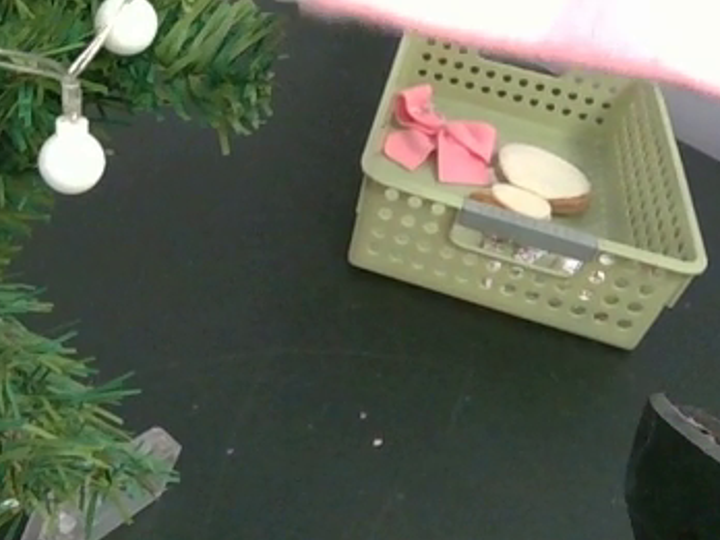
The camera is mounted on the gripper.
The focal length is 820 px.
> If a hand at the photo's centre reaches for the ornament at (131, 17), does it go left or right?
left
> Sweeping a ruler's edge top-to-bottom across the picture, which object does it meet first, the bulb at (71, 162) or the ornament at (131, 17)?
the ornament
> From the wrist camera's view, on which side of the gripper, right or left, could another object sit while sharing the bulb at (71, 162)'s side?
left
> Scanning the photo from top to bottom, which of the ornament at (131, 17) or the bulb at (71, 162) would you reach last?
the bulb
